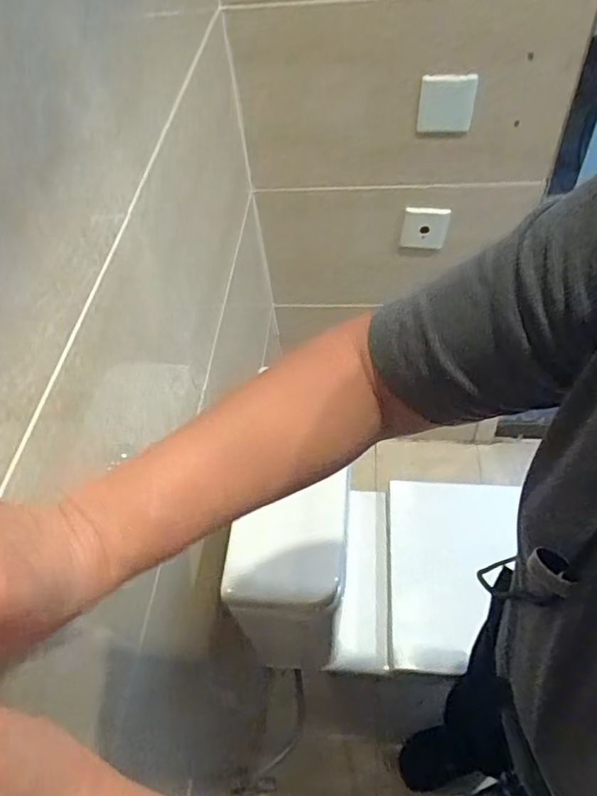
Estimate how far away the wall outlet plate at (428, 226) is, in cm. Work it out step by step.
Edge pixels: (401, 228), (448, 228)
Real span ≈ 9.1 cm
Span in pixels = 448 − 401 = 47 px
Focal length ≈ 560 px
Distance = focal length × real span / span in pixels = 560 × 9.1 / 47 = 108.4 cm
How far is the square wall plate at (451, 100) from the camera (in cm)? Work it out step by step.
Edge pixels: (418, 103), (475, 103)
Real span ≈ 8.9 cm
Span in pixels = 475 − 418 = 57 px
Distance = focal length × real span / span in pixels = 560 × 8.9 / 57 = 87.4 cm
